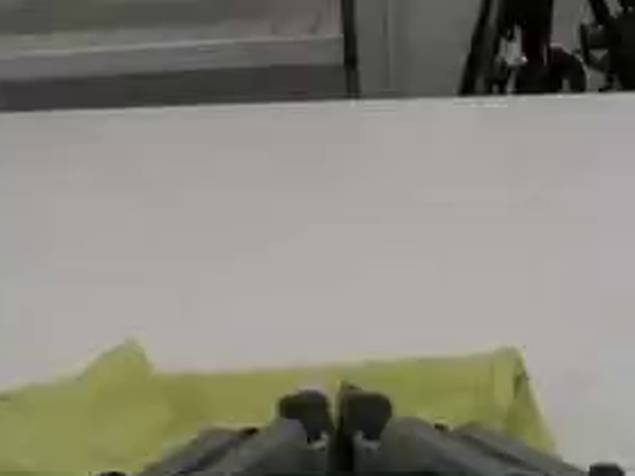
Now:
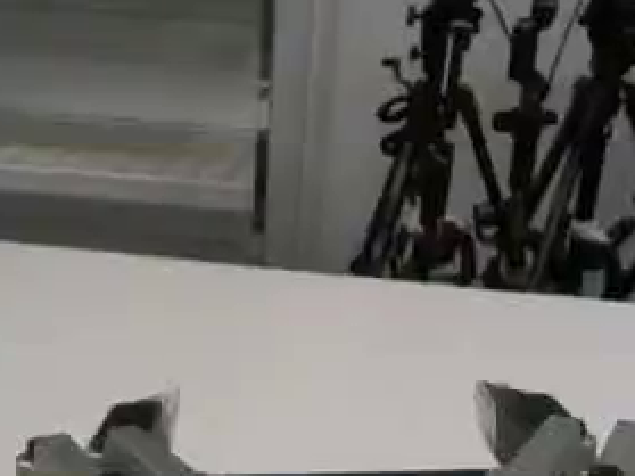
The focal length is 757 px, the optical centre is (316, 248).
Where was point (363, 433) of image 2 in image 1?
[508, 250]
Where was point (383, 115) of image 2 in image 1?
out of view
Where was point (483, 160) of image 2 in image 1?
out of view
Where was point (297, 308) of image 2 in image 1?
[413, 138]
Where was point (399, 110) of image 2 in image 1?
out of view
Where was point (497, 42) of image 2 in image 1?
out of view
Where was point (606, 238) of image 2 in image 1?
out of view
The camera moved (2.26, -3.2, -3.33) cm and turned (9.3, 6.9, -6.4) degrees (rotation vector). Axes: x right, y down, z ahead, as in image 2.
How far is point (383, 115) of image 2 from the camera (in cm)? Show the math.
Match in image 1: out of view, so can't triangulate
Depth by eye ≈ 135.5 cm
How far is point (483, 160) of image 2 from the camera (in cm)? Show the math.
Match in image 1: out of view, so can't triangulate
Depth by eye ≈ 124.9 cm
